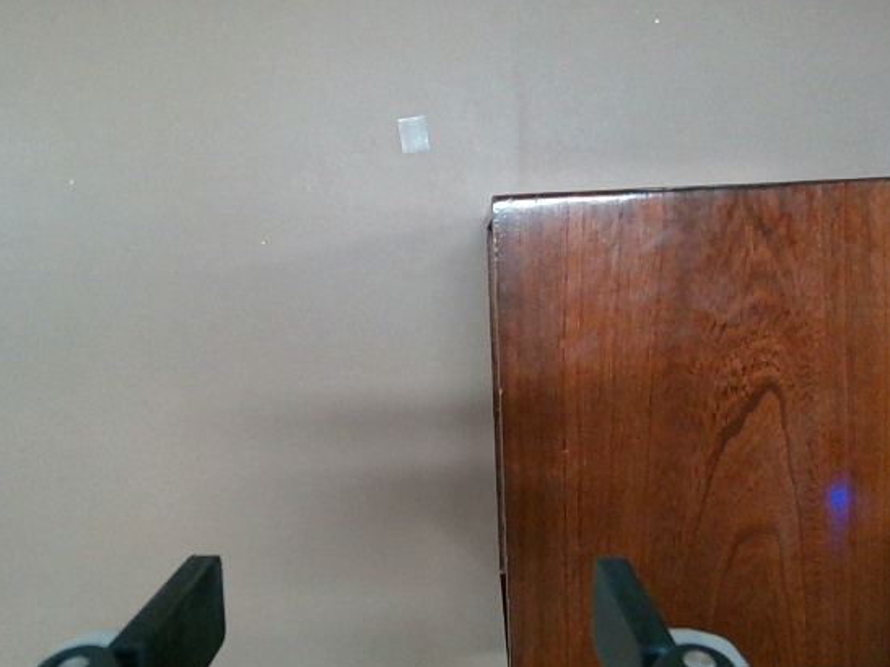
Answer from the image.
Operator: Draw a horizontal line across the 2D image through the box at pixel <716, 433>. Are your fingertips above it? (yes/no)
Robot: no
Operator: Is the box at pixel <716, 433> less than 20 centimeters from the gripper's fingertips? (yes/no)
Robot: no
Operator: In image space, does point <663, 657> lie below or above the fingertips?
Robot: below
